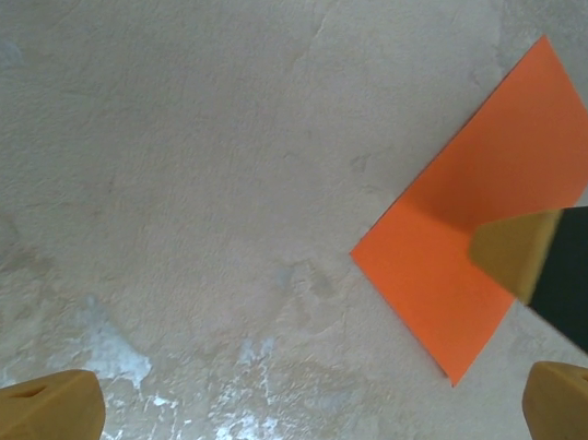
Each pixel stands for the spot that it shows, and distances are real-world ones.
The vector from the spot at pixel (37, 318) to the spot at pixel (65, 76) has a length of 0.076 m.
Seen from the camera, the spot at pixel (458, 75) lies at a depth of 0.221 m.
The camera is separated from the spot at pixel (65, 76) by 0.136 m.
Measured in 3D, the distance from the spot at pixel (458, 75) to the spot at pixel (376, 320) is 0.133 m.
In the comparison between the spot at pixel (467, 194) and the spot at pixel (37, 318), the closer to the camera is the spot at pixel (37, 318).
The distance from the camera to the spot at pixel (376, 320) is 0.198 m.
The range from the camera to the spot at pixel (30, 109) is 0.131 m.
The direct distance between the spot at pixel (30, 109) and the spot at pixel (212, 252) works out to 0.073 m.
